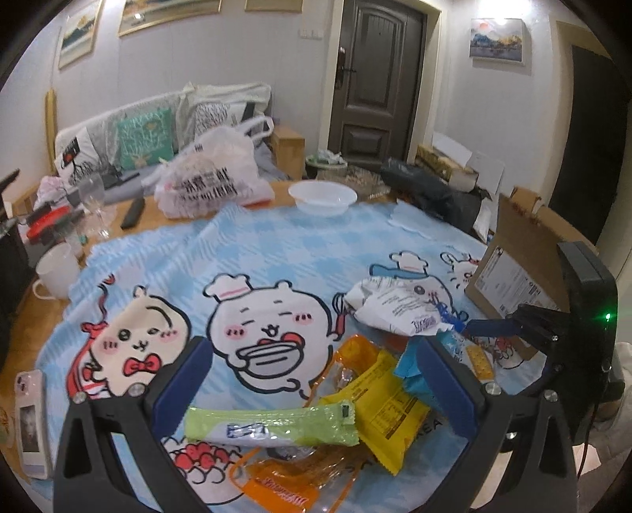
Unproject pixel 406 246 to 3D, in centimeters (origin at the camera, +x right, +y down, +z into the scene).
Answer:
(16.6, -3.8, 41.9)

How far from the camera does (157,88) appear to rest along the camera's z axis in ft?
3.41

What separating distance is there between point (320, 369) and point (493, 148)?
1985 mm

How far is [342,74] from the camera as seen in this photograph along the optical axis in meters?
1.52

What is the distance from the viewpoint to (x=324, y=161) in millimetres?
1447

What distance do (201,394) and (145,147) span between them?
154.6 cm

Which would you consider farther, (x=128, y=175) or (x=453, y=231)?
(x=128, y=175)

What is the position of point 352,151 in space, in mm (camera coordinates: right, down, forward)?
(338, -1056, 2005)

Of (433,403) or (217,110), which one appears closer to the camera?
(433,403)

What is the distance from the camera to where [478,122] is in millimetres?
1343

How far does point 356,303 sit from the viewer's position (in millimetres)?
254

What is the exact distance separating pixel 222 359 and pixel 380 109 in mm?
2295

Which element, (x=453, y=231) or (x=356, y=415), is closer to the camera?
(x=356, y=415)

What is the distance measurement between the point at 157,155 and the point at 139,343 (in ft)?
4.69

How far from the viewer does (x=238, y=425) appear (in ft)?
0.47

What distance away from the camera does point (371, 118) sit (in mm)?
1835

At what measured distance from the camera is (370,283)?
268 millimetres
